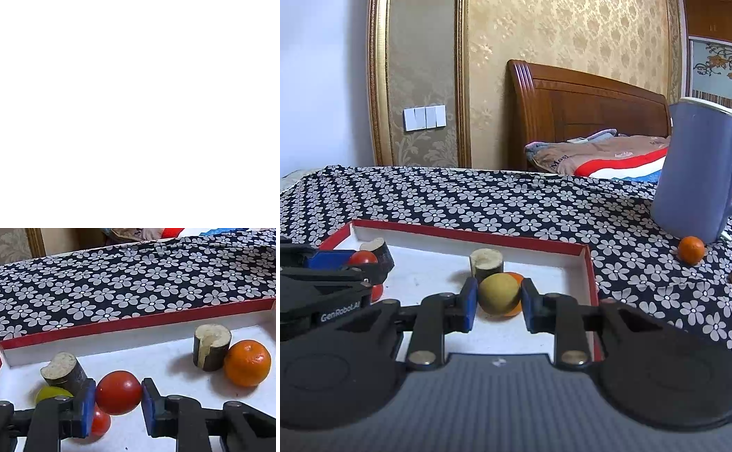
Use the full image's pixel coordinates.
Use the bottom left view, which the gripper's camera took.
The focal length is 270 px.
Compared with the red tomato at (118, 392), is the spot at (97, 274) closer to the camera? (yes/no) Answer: no
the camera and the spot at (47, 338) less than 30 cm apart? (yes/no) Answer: yes
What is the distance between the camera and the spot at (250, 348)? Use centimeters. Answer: Roughly 22.8 cm from the viewpoint.
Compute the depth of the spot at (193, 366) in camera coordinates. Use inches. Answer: About 10.3 in.
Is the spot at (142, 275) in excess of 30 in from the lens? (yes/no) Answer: no
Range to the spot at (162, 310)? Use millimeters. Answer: Depth: 352 mm.
